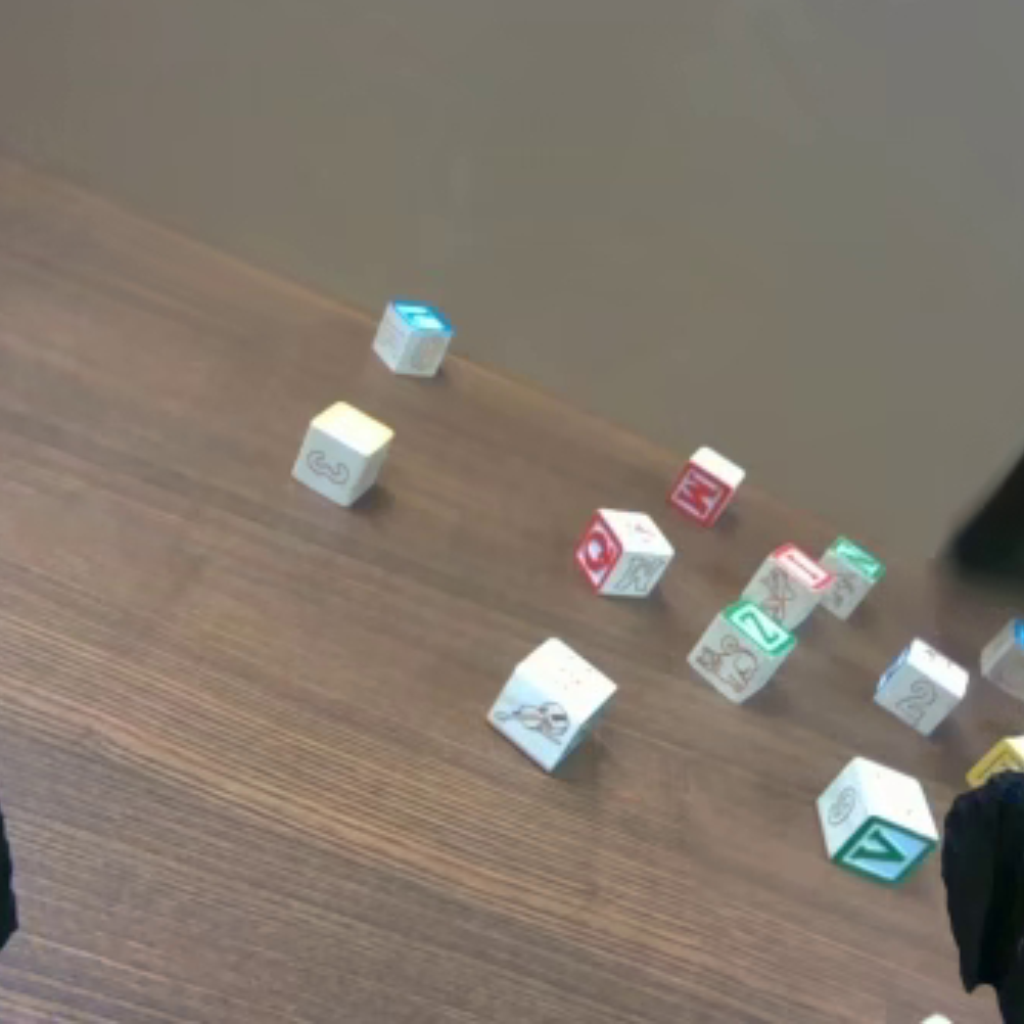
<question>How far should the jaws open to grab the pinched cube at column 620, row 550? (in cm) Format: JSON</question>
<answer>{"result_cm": 3.8}</answer>
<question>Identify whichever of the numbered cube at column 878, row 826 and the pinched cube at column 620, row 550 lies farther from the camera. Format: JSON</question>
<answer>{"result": "pinched cube"}</answer>
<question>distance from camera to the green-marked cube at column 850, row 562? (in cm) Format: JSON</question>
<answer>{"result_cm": 54.0}</answer>
